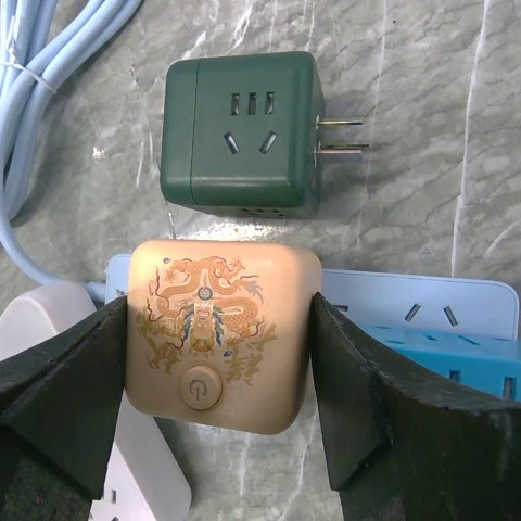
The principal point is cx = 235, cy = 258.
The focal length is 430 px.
Tell me the coordinates of the tan cube plug in the camera's frame of reference, where the axes are x forward, y right, z down, in centimetres. -> (12.7, -0.5, 1.5)
Relative to the camera, what is the 3D location of the pale blue power strip? Give three values in centimetres along the axes x forward, y right, z down. -> (16.3, 8.5, 2.6)
how far is the dark green cube adapter from the camera along each axis (x forward, y right, z down)? give three numbers in centimetres. -> (15.4, 0.4, -5.1)
